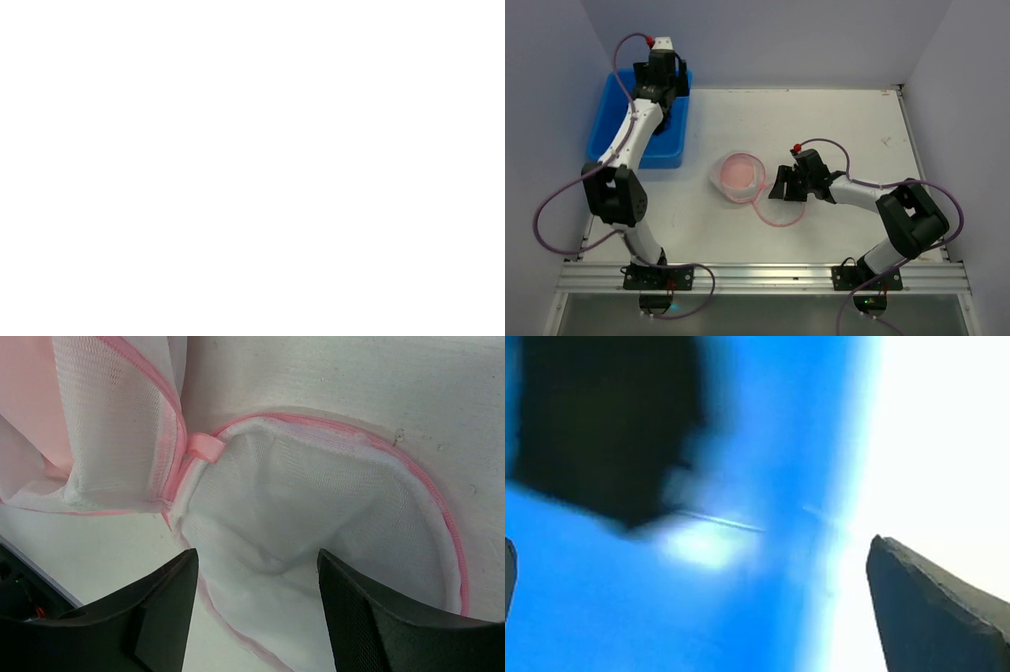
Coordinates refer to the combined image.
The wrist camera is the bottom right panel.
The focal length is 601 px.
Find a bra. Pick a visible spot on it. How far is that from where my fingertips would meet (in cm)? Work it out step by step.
Where the fingertips would meet: pixel (699, 545), depth ~ 14.8 cm
Bra: pixel (608, 402), depth ~ 42.3 cm
Ahead = object depth - fingertip depth = 42.3 - 14.8 = 27.5 cm
Right of the fingertips ~ -8.0 cm
Down from the fingertips ~ -5.6 cm
Distance = sqrt(ahead**2 + right**2 + down**2) = sqrt(27.5**2 + (-8.0)**2 + (-5.6)**2) = 29.2 cm
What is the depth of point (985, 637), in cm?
8.6
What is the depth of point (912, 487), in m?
0.39
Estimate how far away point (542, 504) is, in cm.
41.6
